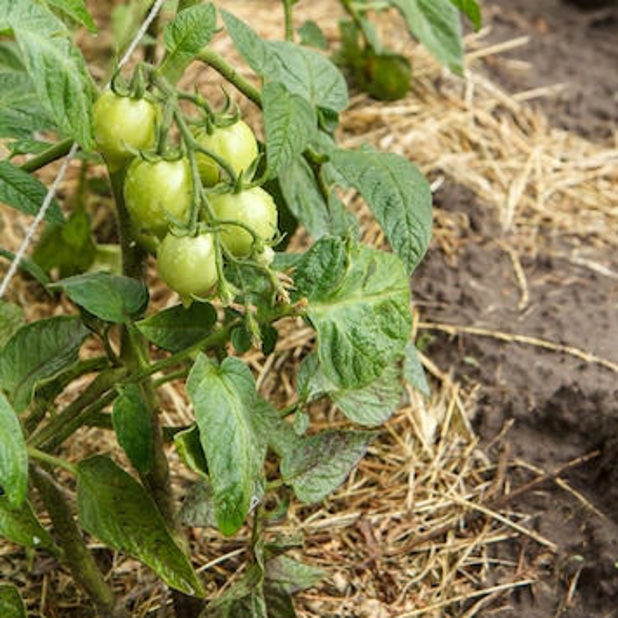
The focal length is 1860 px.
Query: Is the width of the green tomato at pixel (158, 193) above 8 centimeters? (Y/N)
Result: N
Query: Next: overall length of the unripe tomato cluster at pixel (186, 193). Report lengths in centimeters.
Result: approximately 13.8 centimeters
